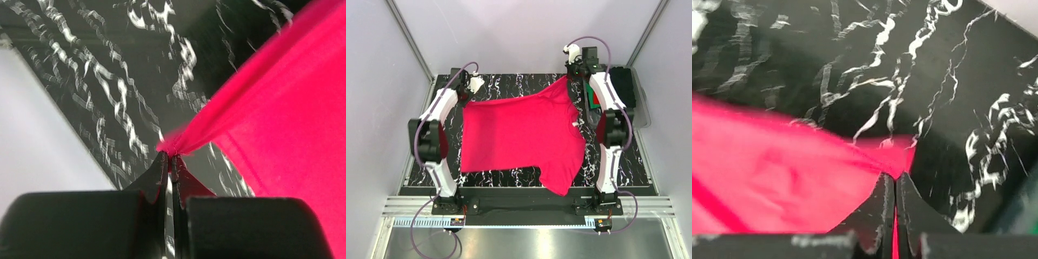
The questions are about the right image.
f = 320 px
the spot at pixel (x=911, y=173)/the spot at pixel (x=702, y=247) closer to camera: spot at pixel (x=702, y=247)
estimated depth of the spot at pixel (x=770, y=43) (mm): 325
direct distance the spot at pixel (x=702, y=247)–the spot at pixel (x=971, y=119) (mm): 309
